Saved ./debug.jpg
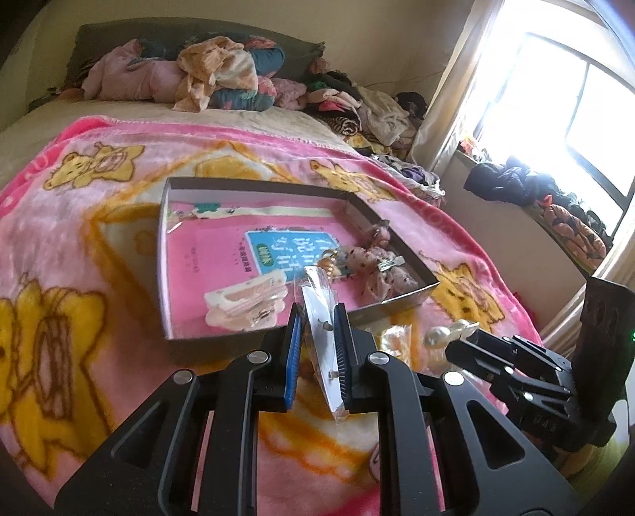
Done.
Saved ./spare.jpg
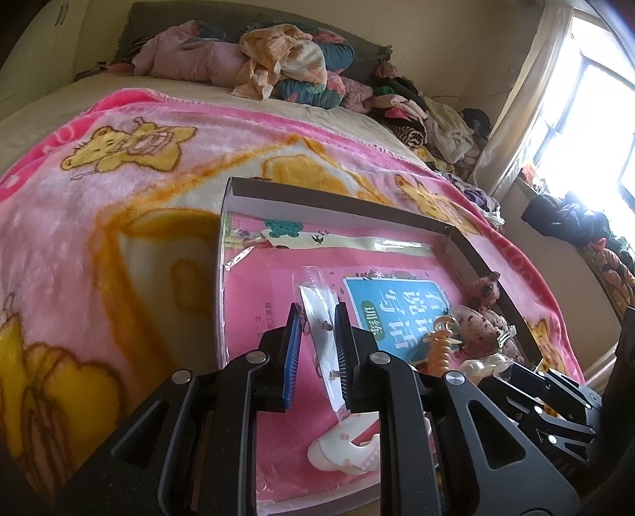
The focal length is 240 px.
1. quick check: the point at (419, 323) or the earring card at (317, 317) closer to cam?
the earring card at (317, 317)
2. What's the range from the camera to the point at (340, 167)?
about 41.8 cm
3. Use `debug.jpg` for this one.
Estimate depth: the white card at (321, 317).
about 11.6 cm
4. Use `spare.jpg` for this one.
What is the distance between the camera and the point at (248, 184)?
about 20.1 cm
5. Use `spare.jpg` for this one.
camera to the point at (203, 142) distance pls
about 30.4 cm
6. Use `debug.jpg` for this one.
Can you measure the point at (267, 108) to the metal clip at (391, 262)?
about 115.2 cm
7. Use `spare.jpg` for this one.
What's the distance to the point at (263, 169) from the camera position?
about 30.6 cm
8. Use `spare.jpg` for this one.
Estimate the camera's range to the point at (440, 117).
about 140.4 cm
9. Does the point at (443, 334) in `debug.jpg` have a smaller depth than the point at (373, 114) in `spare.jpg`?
yes
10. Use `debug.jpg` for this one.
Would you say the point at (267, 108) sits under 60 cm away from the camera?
no
